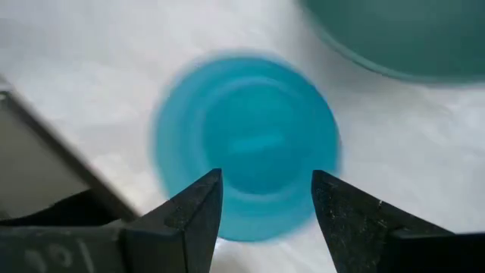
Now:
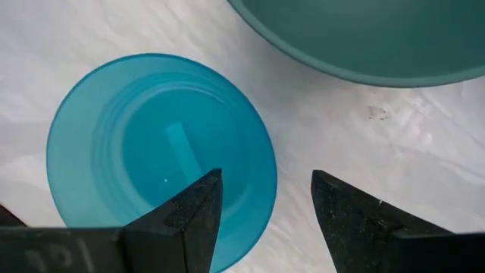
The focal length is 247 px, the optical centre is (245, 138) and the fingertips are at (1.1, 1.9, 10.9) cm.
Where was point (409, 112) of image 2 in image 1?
[476, 114]
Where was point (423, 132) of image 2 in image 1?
out of view
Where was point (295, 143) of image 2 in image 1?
[361, 140]
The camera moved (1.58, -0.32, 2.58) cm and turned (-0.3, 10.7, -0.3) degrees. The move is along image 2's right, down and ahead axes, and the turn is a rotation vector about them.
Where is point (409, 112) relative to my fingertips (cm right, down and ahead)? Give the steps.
Match in image 1: (476, 114)
Lens distortion: small
Corrected for the turn = (476, 114) rotated by (0.3, -10.7, 0.3) degrees = (402, 117)
Parallax in x = 402 − 409 = -7 px, too small to triangulate
Estimated depth ≈ 15.8 cm
Right of the camera = (x − centre x) × depth ÷ focal length = (409 − 245) × 15.8 ÷ 247 = 10.5 cm
Down from the camera = (y − centre y) × depth ÷ focal length = (112 − 138) × 15.8 ÷ 247 = -1.7 cm
Offset = (right, down, depth) − fingertips = (10.5, -1.7, 15.8) − (1.1, 1.9, 10.9) = (9.4, -3.6, 4.9) cm
Between the fingers? no
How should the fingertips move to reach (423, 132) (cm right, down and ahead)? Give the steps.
Match in image 1: out of view, so can't triangulate
Estimated depth ≈ 15.9 cm
Right of the camera = (x − centre x) × depth ÷ focal length = (423 − 245) × 15.9 ÷ 247 = 11.5 cm
Down from the camera = (y − centre y) × depth ÷ focal length = (132 − 138) × 15.9 ÷ 247 = -0.4 cm
Offset = (right, down, depth) − fingertips = (11.5, -0.4, 15.9) − (1.1, 1.9, 10.9) = (10.4, -2.3, 5.0) cm
Between the fingers? no
